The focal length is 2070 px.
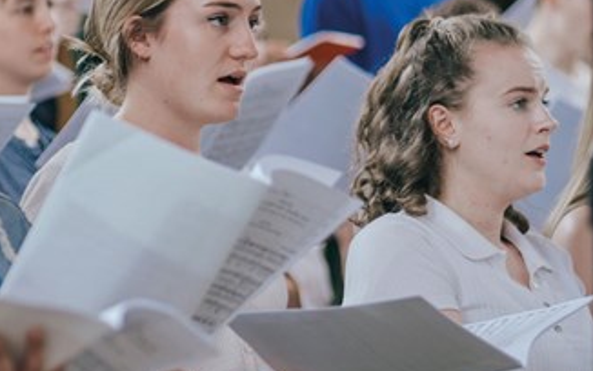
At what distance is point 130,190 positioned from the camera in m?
2.51

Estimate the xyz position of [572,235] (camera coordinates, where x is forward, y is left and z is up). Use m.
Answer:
(4.14, -0.54, -0.10)

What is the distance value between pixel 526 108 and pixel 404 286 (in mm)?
459

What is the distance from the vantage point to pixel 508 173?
3689 millimetres

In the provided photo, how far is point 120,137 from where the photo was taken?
2.50 metres

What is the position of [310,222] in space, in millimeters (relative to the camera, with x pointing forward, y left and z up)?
(2762, -18, -49)

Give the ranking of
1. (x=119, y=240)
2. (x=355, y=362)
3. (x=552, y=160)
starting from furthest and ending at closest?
(x=552, y=160) > (x=355, y=362) > (x=119, y=240)

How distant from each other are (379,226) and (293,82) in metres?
0.62

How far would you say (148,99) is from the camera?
3588mm

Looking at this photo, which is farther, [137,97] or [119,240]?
[137,97]

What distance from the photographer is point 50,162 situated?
3.65 metres

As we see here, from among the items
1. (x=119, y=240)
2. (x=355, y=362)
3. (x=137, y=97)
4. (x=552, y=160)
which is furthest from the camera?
(x=552, y=160)

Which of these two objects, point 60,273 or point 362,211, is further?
point 362,211

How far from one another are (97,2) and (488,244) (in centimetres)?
81

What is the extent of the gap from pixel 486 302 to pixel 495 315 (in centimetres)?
3

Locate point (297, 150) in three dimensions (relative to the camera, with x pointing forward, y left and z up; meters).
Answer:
(4.61, 0.00, 0.08)

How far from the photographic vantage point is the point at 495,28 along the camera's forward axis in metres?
3.81

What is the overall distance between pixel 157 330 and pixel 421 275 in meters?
1.14

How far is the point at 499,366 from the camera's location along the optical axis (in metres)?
3.01

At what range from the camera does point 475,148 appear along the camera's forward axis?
146 inches

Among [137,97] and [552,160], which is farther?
[552,160]

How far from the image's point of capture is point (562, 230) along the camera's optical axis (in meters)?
4.17

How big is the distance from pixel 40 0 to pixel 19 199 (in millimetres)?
659
